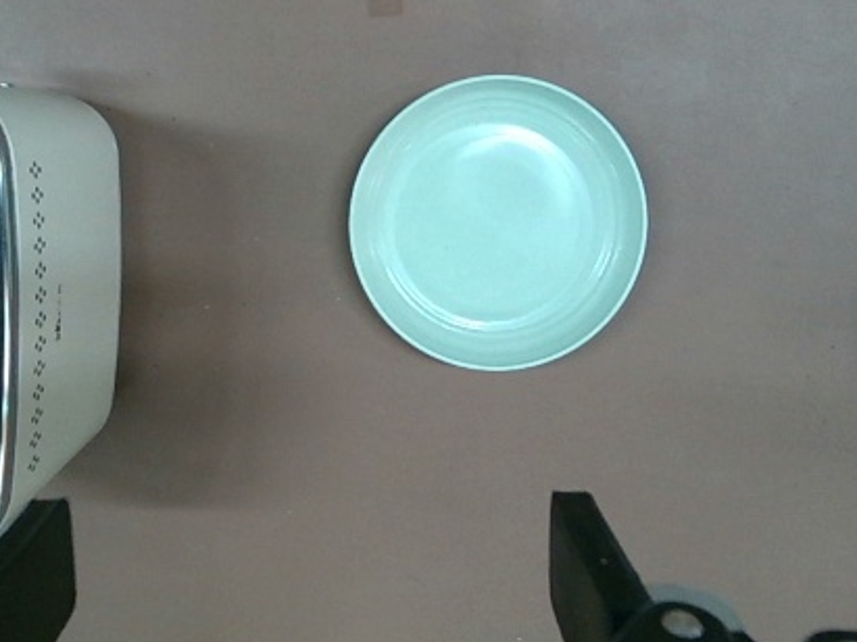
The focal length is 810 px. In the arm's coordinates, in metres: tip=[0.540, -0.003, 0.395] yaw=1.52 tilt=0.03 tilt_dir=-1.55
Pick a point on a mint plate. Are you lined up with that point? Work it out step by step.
Mint plate: at (501, 224)
Where the gripper would land: (372, 249)
Offset right in the picture: about 0.088 m
Offset up in the picture: about 0.015 m
Picture right, in the arm's axes = (cos(yaw), sin(yaw)) = (cos(1.52), sin(1.52)) = (0.051, 0.999)
Picture up, in the arm's axes = (-sin(yaw), cos(yaw)) = (-0.999, 0.051)
Move = offset right * picture right + offset up * picture up = 0.088 * (0.051, 0.999) + 0.015 * (-0.999, 0.051) = (-0.010, 0.089) m
Target = tip + move = (0.540, -0.003) + (-0.010, 0.089) = (0.530, 0.086) m
Distance to move = sqrt((-0.010)^2 + 0.089^2) = 0.090 m
Lined up (within 0.02 m)? 0.090 >= 0.02, so no
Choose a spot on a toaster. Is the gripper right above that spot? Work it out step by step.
Toaster: at (51, 286)
Where the gripper would land: (372, 249)
Offset right in the picture: about -0.170 m
Offset up in the picture: about -0.001 m
Picture right, in the arm's axes = (cos(yaw), sin(yaw)) = (cos(1.52), sin(1.52)) = (0.051, 0.999)
Picture up, in the arm's axes = (-sin(yaw), cos(yaw)) = (-0.999, 0.051)
Move = offset right * picture right + offset up * picture up = -0.170 * (0.051, 0.999) + (-0.001) * (-0.999, 0.051) = (-0.008, -0.170) m
Target = tip + move = (0.540, -0.003) + (-0.008, -0.170) = (0.532, -0.173) m
Distance to move = sqrt((-0.008)^2 + (-0.170)^2) = 0.170 m
Lined up (within 0.02 m)? 0.170 >= 0.02, so no
